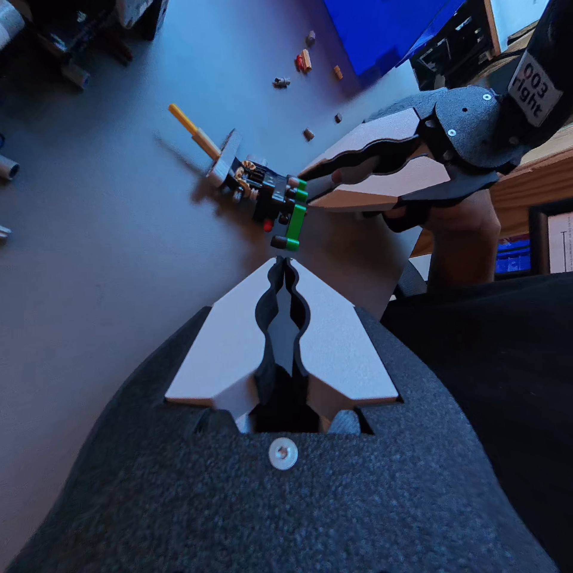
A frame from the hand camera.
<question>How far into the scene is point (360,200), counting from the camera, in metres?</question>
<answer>About 0.177 m.</answer>
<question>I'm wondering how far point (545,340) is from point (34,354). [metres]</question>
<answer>About 0.319 m.</answer>
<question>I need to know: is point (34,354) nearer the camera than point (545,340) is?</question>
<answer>Yes.</answer>
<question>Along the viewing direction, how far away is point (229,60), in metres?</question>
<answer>About 0.174 m.</answer>
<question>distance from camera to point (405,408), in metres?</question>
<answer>About 0.062 m.</answer>
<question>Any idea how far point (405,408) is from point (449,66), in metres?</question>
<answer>About 3.631 m.</answer>
